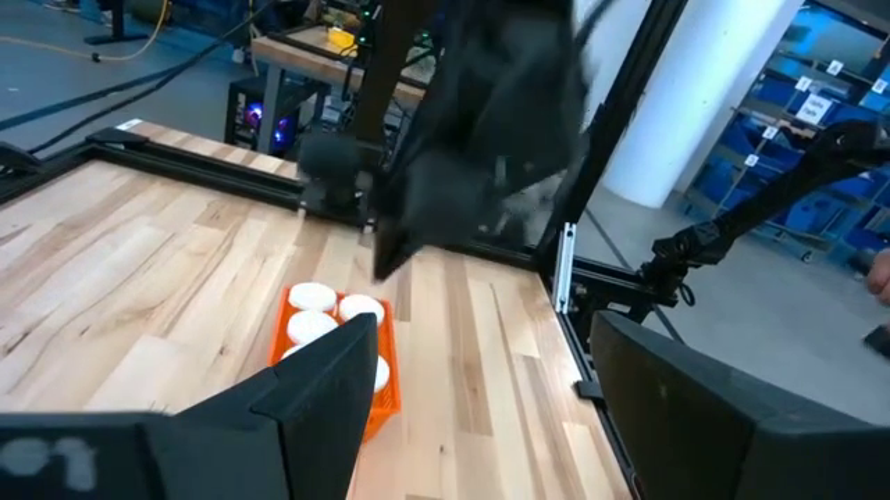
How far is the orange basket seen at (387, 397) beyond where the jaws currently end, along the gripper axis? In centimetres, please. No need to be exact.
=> ~22 cm
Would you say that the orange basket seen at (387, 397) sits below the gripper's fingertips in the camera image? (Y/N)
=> Y
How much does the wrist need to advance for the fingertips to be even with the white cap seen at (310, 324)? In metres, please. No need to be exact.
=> ~0.27 m
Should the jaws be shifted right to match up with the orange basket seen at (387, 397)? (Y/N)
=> N
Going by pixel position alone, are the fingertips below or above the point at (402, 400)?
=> above
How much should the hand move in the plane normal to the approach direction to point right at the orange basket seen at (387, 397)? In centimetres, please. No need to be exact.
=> left: 6 cm; down: 19 cm
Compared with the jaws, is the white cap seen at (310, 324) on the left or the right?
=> left
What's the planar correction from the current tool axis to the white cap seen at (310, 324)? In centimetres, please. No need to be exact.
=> left: 14 cm; down: 14 cm
